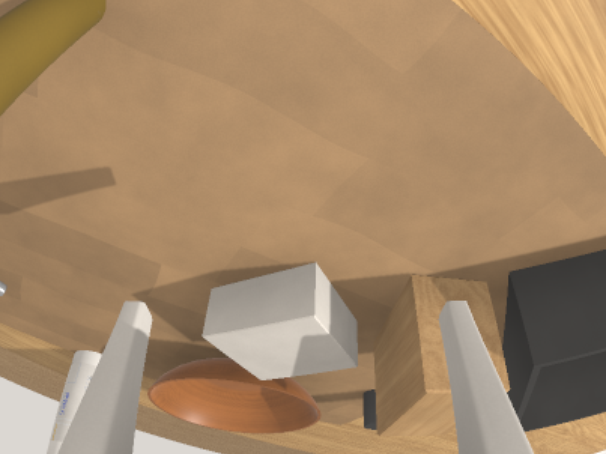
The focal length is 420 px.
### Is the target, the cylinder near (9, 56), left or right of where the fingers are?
Left

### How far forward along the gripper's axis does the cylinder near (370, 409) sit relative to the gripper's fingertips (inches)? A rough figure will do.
3 inches

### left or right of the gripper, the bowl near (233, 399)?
Left

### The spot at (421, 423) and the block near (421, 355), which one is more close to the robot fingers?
The block near (421, 355)

